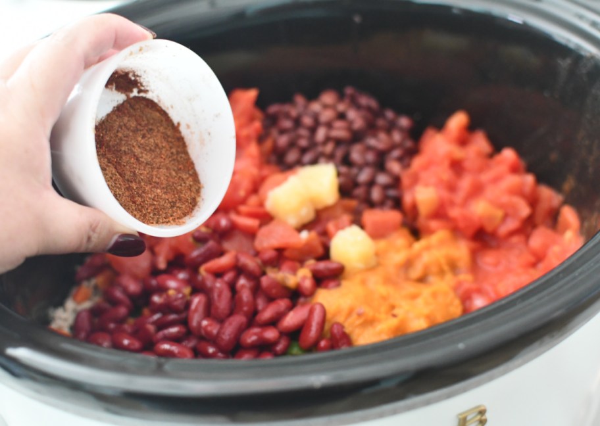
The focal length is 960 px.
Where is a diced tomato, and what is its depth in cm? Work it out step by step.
Pixel: (277, 236)
Edges: (254, 238), (299, 236)
Span in pixels = √((299 − 254)² + (238 − 236)²) = 45 px
Real span ≈ 1.9 cm
Distance from the camera = focal length × real span / span in pixels = 960 × 1.9 / 45 = 40.5 cm
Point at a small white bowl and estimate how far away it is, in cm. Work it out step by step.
Pixel: (182, 106)
Edges: (52, 165), (225, 98)
Span in pixels = √((225 − 52)² + (165 − 98)²) = 186 px
Real span ≈ 6.6 cm
Distance from the camera = focal length × real span / span in pixels = 960 × 6.6 / 186 = 34.1 cm
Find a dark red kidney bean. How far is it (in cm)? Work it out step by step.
Pixel: (312, 327)
Edges: (304, 350), (321, 304)
Span in pixels = √((321 − 304)² + (350 − 304)²) = 49 px
Real span ≈ 1.8 cm
Distance from the camera = focal length × real span / span in pixels = 960 × 1.8 / 49 = 35.3 cm
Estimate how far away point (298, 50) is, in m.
0.471
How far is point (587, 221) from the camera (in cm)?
41.3
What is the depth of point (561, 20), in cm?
41.9
